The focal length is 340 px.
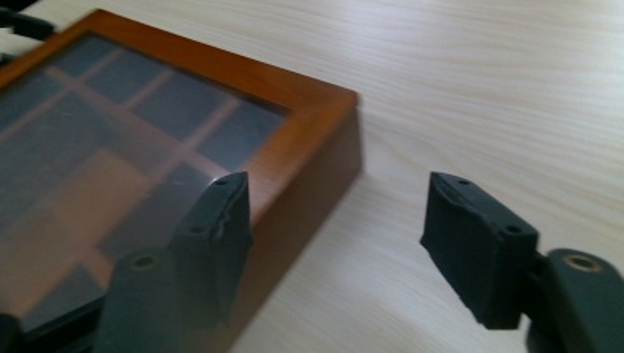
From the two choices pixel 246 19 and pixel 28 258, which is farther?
pixel 246 19

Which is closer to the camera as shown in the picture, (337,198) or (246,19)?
(337,198)

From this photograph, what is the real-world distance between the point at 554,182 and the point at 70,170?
0.890 ft

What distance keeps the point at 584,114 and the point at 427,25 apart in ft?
0.448

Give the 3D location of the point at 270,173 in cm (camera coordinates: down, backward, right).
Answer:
(-0.1, -15.7, -1.9)

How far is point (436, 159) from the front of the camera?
0.209 m

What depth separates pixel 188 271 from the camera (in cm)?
7.1

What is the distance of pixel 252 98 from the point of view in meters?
0.191

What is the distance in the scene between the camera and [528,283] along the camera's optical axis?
0.236ft

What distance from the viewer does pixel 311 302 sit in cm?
17.5

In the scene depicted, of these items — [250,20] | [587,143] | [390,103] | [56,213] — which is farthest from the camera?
[250,20]

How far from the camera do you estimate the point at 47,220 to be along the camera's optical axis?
170 millimetres

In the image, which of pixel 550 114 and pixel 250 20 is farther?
pixel 250 20

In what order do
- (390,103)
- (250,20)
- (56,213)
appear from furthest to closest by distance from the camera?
(250,20) → (390,103) → (56,213)

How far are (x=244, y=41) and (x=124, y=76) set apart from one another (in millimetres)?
131

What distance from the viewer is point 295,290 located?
18.0 centimetres

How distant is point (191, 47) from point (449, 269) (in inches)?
8.55

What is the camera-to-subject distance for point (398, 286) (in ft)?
0.564

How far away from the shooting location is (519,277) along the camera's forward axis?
0.073 meters

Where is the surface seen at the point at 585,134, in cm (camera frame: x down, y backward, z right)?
(-2.5, -20.0, 16.2)

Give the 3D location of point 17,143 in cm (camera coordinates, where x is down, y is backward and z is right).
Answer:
(-2.1, -20.8, -18.6)

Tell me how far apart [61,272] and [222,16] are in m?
0.301

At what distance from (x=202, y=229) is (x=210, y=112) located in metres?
0.133
